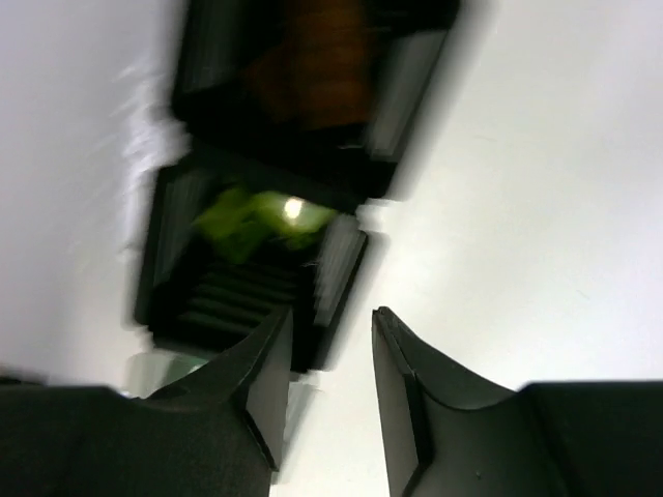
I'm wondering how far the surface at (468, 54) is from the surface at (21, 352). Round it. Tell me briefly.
The distance from the surface at (21, 352) to the surface at (468, 54) is 14 in.

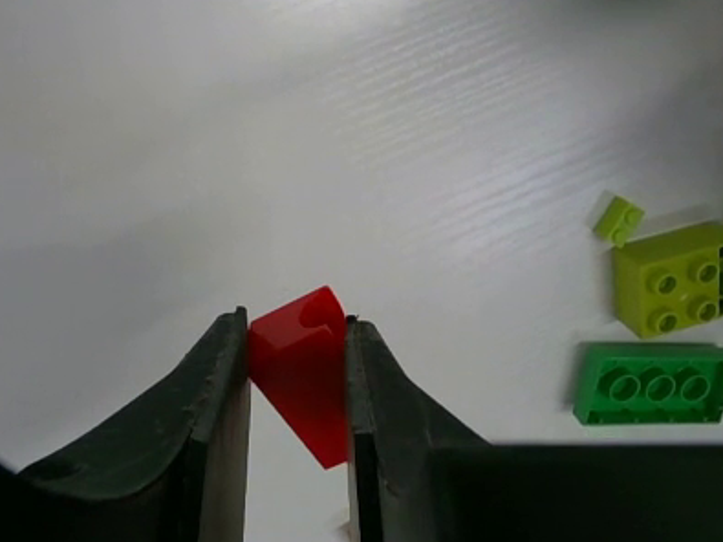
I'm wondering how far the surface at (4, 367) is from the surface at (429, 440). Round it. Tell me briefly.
The distance from the surface at (429, 440) to the surface at (4, 367) is 8 in.

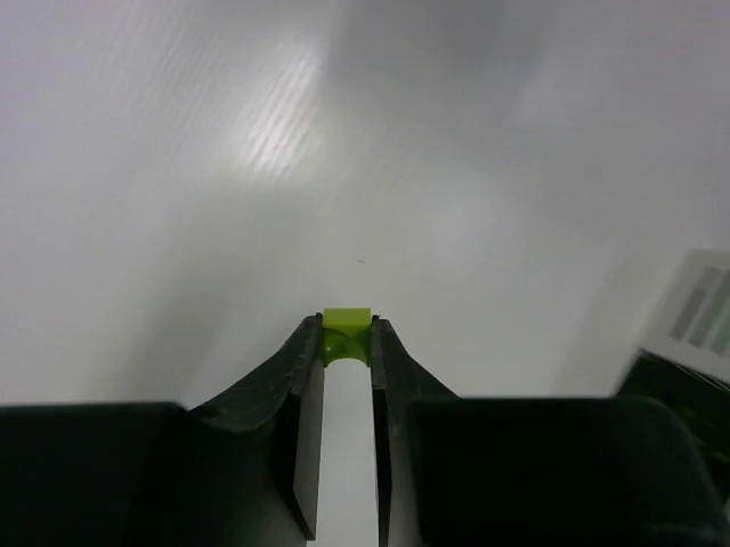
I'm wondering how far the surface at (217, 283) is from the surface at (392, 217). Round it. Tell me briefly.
The distance from the surface at (392, 217) to the surface at (217, 283) is 4 in.

